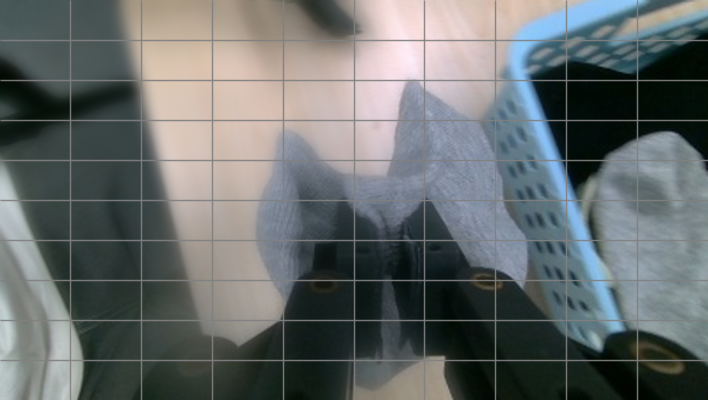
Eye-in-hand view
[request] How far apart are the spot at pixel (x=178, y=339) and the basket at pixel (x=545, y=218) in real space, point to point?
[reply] 0.337 metres
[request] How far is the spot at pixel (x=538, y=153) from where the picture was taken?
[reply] 0.182 metres
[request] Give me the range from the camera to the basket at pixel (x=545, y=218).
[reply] 0.197 metres
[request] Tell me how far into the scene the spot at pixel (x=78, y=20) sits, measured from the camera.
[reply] 1.175 metres
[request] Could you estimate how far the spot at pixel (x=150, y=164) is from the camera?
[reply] 0.348 metres
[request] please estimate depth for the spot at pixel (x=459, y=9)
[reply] 0.262 metres
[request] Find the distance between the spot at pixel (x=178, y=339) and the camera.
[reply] 0.361 metres
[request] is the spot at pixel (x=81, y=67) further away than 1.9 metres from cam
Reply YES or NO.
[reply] NO
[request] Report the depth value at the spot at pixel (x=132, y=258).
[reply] 0.362 metres
